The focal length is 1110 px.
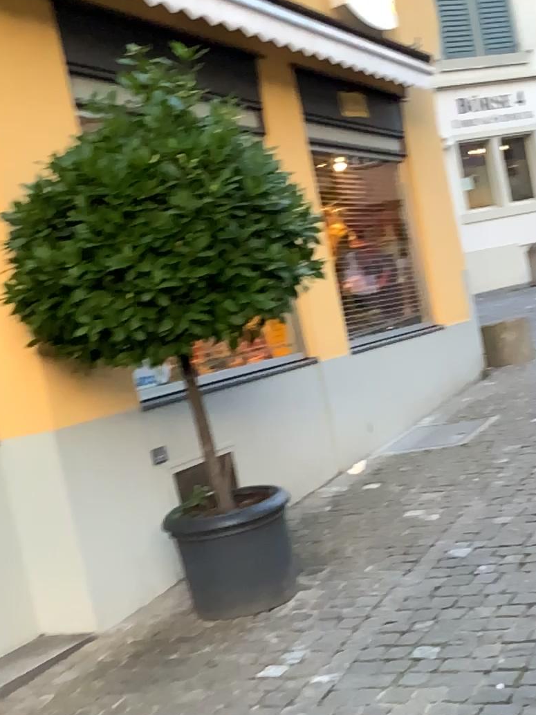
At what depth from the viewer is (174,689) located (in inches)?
155

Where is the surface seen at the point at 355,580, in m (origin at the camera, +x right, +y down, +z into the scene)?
(0.38, 0.96, 4.74)

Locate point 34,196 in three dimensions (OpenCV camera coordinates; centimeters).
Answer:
(-92, -63, 445)

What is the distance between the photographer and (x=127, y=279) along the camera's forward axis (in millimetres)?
4128

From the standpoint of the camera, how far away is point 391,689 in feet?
11.5

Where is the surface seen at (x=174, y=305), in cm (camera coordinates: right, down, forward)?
(-35, -19, 421)

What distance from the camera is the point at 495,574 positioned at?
4.36 meters

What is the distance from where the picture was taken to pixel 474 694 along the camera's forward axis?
130 inches

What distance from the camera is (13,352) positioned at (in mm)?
4789

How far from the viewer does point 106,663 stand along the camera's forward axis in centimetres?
435

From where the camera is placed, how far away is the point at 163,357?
4445mm

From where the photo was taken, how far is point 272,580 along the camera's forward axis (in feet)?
15.3
